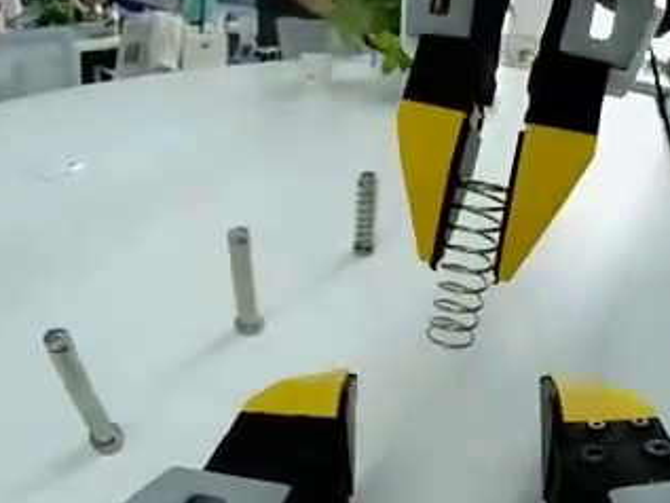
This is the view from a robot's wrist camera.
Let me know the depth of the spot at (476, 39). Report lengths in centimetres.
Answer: 11.8 centimetres.
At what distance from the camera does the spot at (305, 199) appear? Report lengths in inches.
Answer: 15.7 inches.
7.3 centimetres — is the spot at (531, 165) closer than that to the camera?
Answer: No.
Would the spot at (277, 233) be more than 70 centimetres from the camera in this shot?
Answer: No.
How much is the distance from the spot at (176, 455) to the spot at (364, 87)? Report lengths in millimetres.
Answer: 936 millimetres.
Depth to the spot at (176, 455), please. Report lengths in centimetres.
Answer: 16.8 centimetres.
